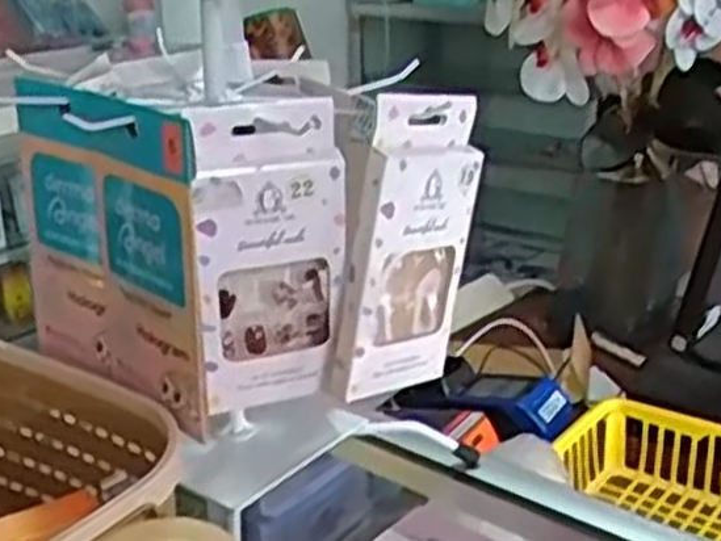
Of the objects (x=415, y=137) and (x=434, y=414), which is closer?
(x=415, y=137)

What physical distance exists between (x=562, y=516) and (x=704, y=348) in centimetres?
59.2

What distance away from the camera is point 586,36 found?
3.717 feet

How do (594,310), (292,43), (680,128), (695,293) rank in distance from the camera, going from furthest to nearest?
(292,43) > (594,310) > (680,128) > (695,293)

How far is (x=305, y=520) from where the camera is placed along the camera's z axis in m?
0.762

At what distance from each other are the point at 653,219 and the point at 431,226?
0.837 meters

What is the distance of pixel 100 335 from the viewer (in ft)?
1.647

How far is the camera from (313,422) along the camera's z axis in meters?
0.563

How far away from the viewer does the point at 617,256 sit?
1.273 meters

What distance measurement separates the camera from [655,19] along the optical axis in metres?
1.097

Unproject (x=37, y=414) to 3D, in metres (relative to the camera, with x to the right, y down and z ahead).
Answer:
(-0.159, 0.071, 0.515)

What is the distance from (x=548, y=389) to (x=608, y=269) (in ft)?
0.975

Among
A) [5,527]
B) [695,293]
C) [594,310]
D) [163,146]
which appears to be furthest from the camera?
[594,310]

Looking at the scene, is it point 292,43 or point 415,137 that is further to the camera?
point 292,43

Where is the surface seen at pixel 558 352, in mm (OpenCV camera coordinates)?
(235, 97, 1208)

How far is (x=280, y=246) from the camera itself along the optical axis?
0.457 m

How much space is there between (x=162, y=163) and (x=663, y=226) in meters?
0.956

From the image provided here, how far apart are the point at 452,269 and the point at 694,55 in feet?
2.438

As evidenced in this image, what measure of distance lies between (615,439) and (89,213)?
667mm

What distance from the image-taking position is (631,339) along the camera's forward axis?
1292 mm

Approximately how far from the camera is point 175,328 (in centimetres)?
44.5

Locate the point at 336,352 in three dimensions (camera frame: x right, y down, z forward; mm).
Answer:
(-11, 38, 481)

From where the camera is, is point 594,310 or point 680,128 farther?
point 594,310
